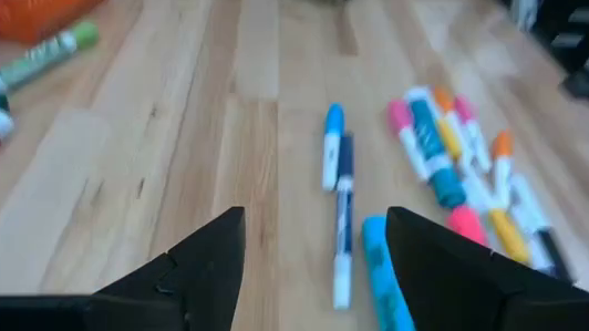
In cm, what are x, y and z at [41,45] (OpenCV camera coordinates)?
(-22.3, -10.5, 30.7)

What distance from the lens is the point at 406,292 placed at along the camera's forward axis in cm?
9.5

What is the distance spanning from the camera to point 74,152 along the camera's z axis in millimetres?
256

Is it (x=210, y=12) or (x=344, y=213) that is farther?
(x=210, y=12)

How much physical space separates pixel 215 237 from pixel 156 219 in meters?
0.162

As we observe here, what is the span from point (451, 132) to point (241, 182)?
0.176 meters

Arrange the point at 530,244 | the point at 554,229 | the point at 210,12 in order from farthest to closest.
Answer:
the point at 210,12 → the point at 554,229 → the point at 530,244

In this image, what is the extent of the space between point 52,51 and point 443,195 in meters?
0.346

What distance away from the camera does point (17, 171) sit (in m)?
0.239

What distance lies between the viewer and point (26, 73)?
0.963ft

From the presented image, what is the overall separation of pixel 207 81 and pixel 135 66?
7.0cm

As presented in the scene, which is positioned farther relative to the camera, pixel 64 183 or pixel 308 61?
pixel 308 61

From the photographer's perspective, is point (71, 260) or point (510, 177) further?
point (510, 177)

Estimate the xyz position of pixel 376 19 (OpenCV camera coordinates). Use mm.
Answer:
(102, -181, 443)

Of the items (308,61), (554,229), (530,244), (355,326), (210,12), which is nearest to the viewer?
(355,326)

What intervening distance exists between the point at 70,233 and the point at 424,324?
211mm

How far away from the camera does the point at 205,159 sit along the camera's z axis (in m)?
0.264

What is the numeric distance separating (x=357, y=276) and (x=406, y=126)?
138 millimetres

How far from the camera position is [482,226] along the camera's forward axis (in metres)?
0.239

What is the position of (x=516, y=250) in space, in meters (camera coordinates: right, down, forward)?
(0.141, 0.054, 0.229)

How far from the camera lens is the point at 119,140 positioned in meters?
0.268

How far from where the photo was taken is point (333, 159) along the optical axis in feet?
0.865

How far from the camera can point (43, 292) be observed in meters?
0.189
